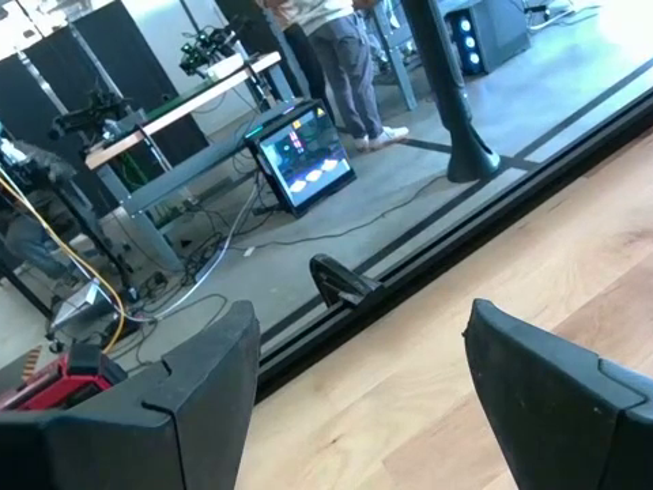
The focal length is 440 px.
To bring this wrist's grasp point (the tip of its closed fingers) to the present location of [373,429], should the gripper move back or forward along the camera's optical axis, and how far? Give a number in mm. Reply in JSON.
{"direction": "forward", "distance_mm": 134}

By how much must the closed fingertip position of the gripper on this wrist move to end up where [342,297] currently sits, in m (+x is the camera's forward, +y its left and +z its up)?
(0.219, -0.003, -0.019)

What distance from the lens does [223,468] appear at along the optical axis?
0.08m

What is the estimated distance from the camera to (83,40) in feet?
8.92

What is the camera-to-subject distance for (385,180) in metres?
2.44

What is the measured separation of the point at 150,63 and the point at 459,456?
3232 mm

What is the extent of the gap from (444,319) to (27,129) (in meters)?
3.29

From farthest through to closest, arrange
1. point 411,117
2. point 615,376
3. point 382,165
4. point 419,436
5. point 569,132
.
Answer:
point 411,117 > point 382,165 > point 569,132 > point 419,436 > point 615,376

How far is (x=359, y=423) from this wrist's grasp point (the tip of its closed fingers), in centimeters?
16.4

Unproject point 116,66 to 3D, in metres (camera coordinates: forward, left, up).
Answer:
(2.840, 1.370, 1.165)

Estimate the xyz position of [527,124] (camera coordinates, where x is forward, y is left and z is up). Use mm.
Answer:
(2266, -1028, 618)

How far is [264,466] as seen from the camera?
10.12 inches

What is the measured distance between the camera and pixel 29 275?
9.362 feet

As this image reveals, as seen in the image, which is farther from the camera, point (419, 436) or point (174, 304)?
point (174, 304)

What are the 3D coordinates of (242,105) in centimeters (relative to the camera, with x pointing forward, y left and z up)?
(306.0, 58.4, 97.0)

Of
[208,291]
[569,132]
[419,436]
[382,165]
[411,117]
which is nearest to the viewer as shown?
[419,436]

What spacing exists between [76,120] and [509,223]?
97.38 inches

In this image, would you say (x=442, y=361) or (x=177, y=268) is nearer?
(x=442, y=361)

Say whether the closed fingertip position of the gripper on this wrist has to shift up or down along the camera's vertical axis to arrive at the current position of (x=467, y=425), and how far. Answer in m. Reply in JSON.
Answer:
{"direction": "down", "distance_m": 0.071}

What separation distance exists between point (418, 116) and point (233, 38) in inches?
53.77

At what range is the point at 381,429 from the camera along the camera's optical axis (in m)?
0.24

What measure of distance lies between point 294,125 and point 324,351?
7.327 feet

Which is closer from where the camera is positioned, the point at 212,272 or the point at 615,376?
the point at 615,376

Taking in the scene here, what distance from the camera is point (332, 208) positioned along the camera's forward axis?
244.9cm

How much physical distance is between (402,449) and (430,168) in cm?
221.4

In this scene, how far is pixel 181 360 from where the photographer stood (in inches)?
2.89

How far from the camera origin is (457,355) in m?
0.26
